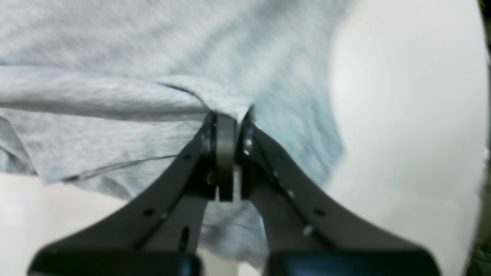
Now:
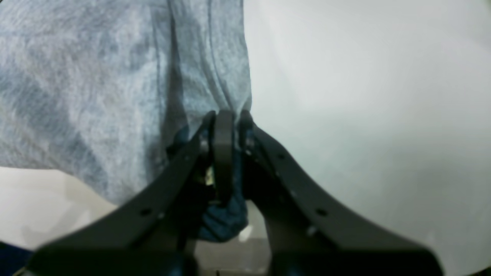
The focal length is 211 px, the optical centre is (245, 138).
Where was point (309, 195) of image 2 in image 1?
on the gripper
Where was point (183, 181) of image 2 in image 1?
on the gripper
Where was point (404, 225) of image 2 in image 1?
out of view
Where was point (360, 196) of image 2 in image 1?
out of view
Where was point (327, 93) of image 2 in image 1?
hidden
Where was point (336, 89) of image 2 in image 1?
hidden
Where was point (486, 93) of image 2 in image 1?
[398, 224]
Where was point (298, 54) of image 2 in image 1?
hidden
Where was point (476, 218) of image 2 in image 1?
out of view
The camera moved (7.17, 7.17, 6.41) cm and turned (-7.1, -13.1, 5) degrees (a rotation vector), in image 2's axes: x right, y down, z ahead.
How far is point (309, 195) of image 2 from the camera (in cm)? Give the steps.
Match in image 1: it moves with the camera, so can't triangulate
Depth by eye ≈ 6.4 cm
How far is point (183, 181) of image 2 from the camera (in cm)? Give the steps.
Match in image 1: it moves with the camera, so can't triangulate
Depth by eye ≈ 7.1 cm
